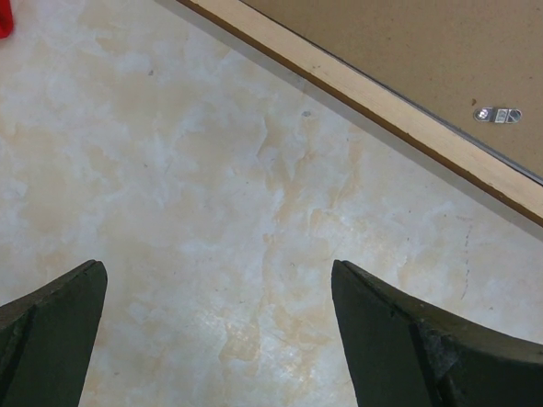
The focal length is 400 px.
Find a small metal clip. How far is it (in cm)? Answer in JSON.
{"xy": [496, 115], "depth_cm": 23.4}
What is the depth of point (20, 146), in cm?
29.3
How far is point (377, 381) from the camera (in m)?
0.11
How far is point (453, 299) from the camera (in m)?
0.26
